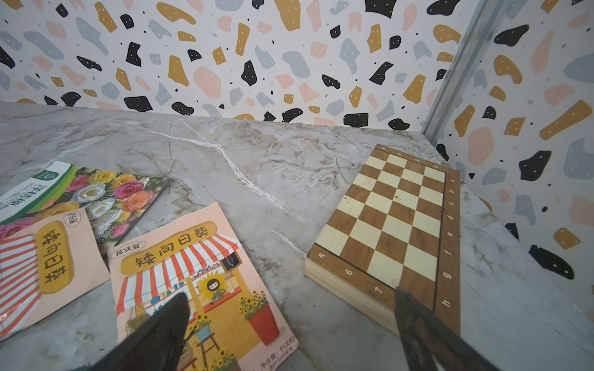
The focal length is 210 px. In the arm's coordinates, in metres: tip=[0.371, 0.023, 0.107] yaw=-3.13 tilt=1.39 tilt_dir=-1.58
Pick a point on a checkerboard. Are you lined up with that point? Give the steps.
Checkerboard: pixel (396, 219)
Spot straight below the gripper: (285, 367)
Gap right in the picture: about 0.115 m
Gap up in the picture: about 0.115 m
Picture right, in the arm's axes = (cos(yaw), sin(yaw)) = (cos(-3.13), sin(-3.13)) = (-1.000, -0.012)
Picture up, in the arm's axes = (-sin(yaw), cos(yaw)) = (0.012, -1.000)
Move = gap right * picture right + gap up * picture up = 0.115 * (-1.000, -0.012) + 0.115 * (0.012, -1.000) = (-0.114, -0.116) m
Target = tip + move = (0.371, 0.023) + (-0.114, -0.116) = (0.257, -0.093) m
Length of the move = sqrt((-0.114)^2 + (-0.116)^2) = 0.163 m
Lined up (within 0.02 m)? 0.163 >= 0.02, so no
